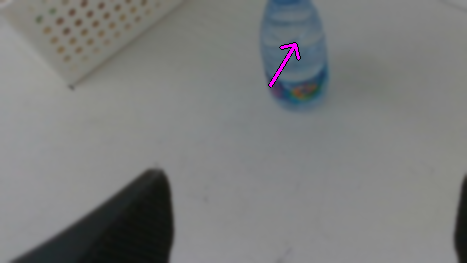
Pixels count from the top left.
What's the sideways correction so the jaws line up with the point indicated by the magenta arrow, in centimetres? left 0.2 cm
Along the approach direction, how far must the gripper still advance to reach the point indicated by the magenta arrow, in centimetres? 30.2 cm
